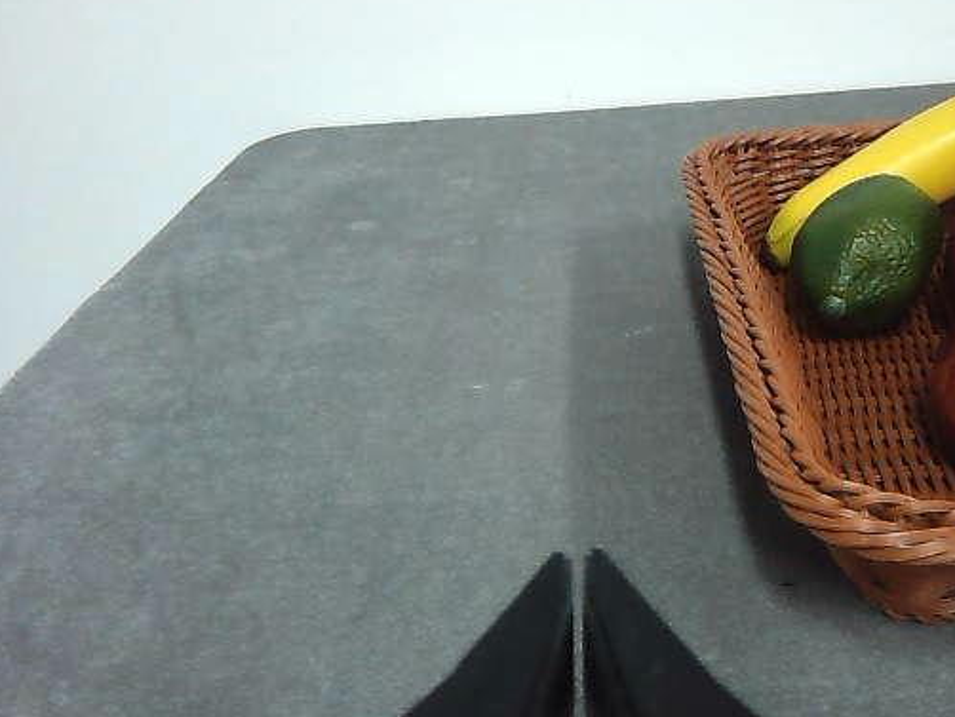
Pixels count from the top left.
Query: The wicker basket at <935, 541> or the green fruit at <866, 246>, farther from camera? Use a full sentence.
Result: Seen from the camera, of the wicker basket at <935, 541> and the green fruit at <866, 246> the further one is the green fruit.
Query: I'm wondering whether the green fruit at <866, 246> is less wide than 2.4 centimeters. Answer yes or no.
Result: no
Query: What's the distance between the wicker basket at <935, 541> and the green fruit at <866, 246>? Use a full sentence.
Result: Going straight from the wicker basket at <935, 541> to the green fruit at <866, 246> covers 16.4 centimeters.
